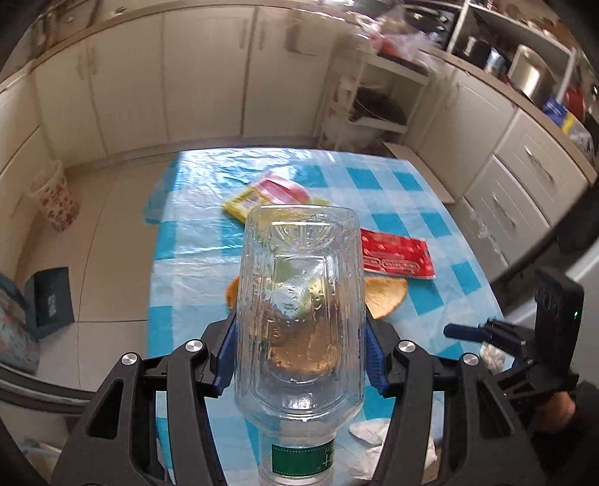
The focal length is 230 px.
**Estimate depth: the spot at (179, 301).
[A] 41.3 centimetres
[B] 10.3 centimetres
[C] 5.1 centimetres
[D] 20.6 centimetres**
[D]

**Which has more distance from the camera: the spot at (111, 200) or the spot at (322, 388)?
[A] the spot at (322, 388)
[B] the spot at (111, 200)**
[B]

**Next: the pan at (375, 108) or the spot at (358, 167), which is closer to the camera?
[A] the spot at (358, 167)
[B] the pan at (375, 108)**
[A]

